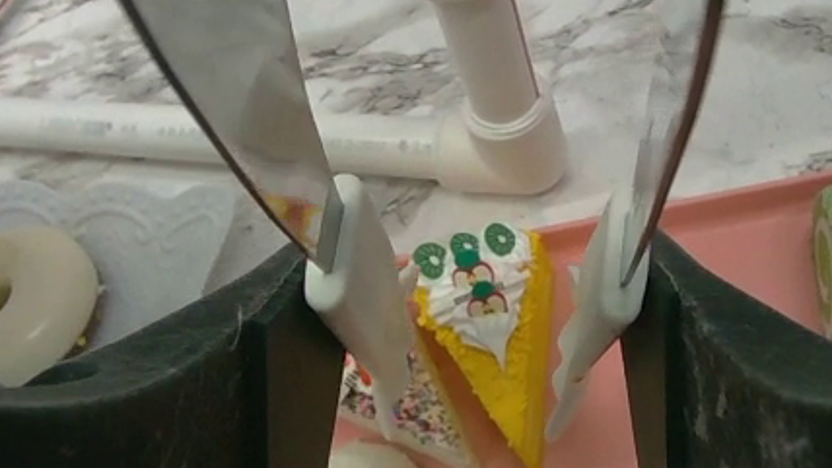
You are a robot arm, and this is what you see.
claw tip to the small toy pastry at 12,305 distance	24.2 centimetres
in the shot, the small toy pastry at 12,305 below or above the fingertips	below
